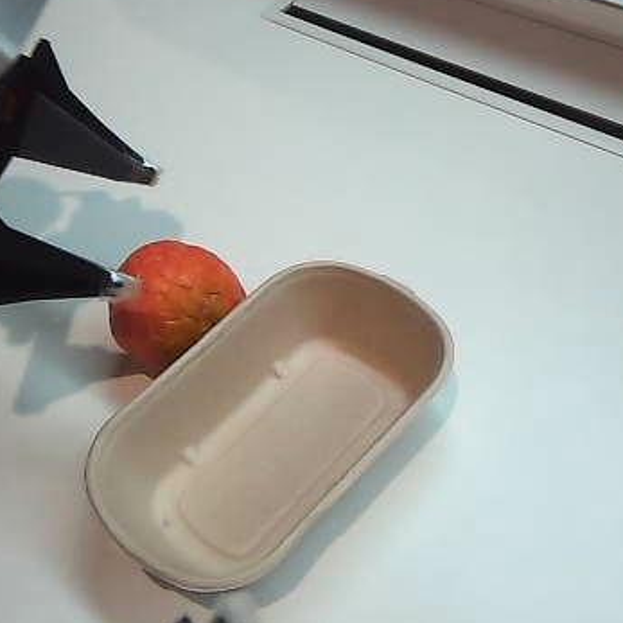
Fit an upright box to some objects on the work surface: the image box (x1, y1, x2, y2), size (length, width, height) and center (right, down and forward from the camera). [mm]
- beige tray: [84, 262, 452, 591]; [187, 103, 47]; [-18, 59, 414] mm

